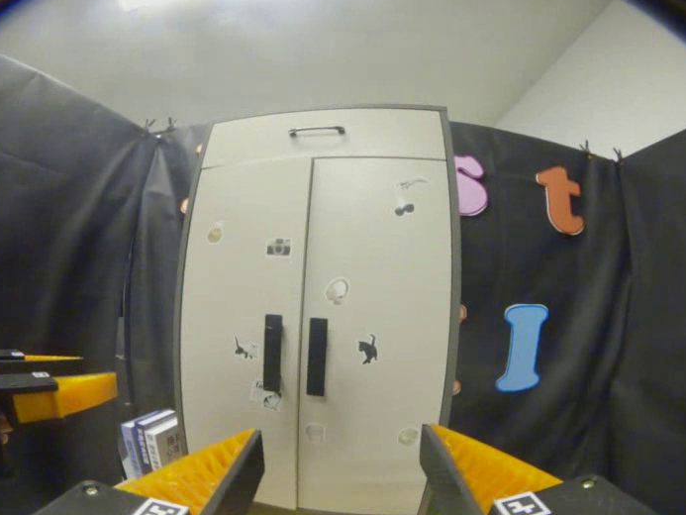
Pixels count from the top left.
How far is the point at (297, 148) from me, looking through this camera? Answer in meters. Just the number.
0.648
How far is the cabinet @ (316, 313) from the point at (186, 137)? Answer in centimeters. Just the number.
107.7
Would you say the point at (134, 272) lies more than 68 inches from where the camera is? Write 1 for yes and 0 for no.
0
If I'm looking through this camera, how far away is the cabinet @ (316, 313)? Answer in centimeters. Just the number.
52.8
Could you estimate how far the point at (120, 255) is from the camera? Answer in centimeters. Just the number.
93.6
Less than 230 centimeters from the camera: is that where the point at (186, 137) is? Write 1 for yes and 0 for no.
1
